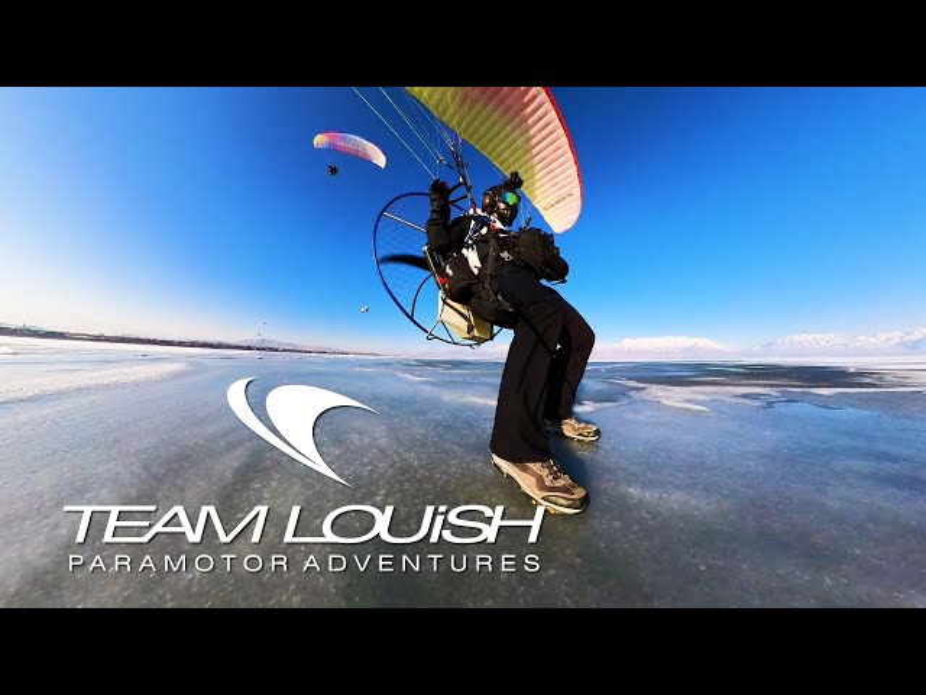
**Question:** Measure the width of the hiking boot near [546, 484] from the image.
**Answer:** 4.9 inches

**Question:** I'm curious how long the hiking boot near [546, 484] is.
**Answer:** 11.4 inches

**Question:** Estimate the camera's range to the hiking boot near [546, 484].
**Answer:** 38.4 inches

